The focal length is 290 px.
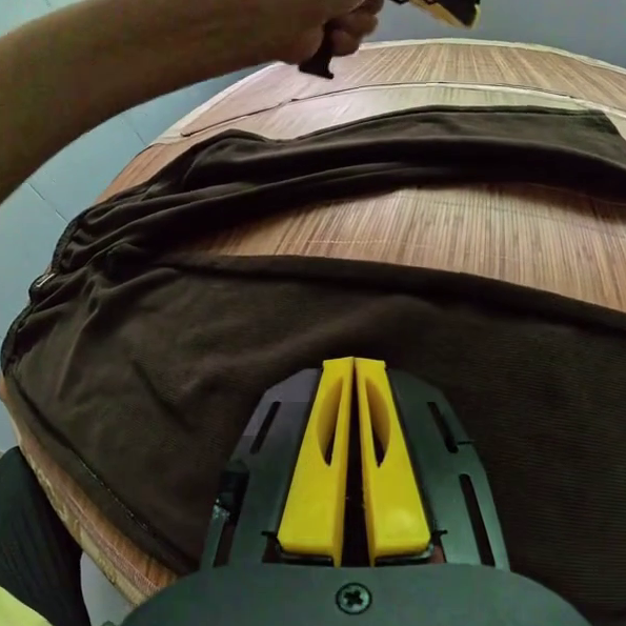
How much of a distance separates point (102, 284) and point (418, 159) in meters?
0.444

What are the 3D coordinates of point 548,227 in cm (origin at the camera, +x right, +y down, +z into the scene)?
(20.5, -8.8, 20.9)

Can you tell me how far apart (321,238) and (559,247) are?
21.3cm

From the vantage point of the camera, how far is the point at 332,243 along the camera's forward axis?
0.268m

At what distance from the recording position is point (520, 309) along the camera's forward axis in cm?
17.4

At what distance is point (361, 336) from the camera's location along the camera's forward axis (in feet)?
0.658

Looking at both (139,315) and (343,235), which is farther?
(139,315)

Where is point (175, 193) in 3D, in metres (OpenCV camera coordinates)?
(-0.230, -0.205, 0.456)

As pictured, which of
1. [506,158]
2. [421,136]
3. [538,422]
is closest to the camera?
[538,422]

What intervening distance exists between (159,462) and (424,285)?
9.76 inches

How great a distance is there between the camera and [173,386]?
240 mm

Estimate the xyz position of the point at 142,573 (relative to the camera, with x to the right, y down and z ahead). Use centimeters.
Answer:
(-14.9, 19.5, 15.4)

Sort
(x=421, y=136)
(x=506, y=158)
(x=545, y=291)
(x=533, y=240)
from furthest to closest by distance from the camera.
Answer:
(x=421, y=136) → (x=506, y=158) → (x=533, y=240) → (x=545, y=291)

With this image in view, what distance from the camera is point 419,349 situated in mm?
183

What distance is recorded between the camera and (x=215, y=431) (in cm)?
19.9

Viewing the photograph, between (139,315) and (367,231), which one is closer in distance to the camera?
(367,231)

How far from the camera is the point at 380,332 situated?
0.197m

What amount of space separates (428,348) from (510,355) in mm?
55

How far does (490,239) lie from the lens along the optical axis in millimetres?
220

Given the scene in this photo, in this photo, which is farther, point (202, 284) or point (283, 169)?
point (283, 169)

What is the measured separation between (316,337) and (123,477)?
209 mm

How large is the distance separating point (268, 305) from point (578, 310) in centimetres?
24.0

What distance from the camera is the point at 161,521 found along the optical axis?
168 mm
